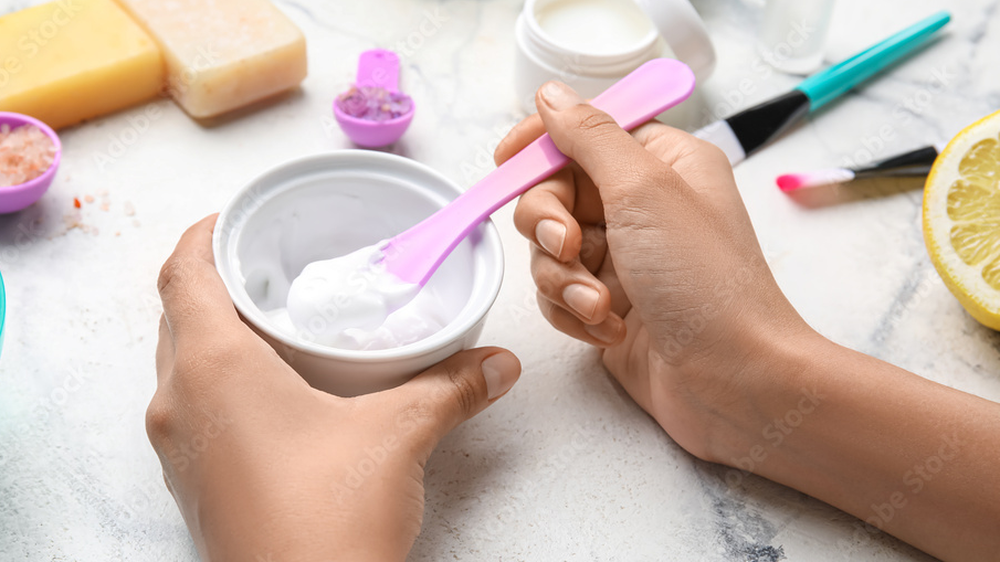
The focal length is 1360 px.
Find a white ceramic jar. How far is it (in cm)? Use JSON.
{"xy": [341, 228], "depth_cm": 44.1}
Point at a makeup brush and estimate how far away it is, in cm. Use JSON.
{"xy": [817, 93], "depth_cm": 54.3}
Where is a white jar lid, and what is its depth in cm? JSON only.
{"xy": [667, 12], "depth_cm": 51.6}
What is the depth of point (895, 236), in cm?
51.0
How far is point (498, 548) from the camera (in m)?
0.407
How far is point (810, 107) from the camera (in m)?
0.543
